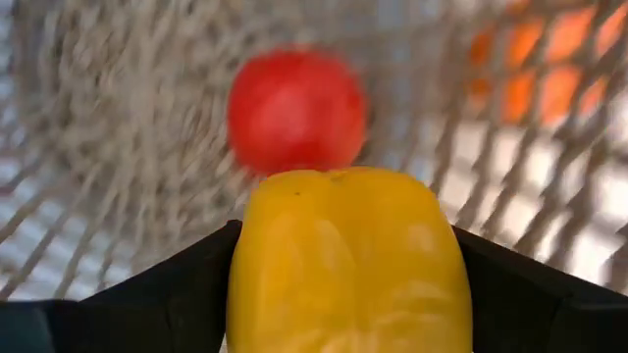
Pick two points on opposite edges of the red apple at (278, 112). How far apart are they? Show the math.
Physical span: about 7.0 cm
Edge pixels: (228, 112), (366, 112)
Span in pixels = 366 - 228 = 138 px
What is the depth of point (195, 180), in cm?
22.2
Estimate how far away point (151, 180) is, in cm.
22.4
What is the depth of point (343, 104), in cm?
15.3
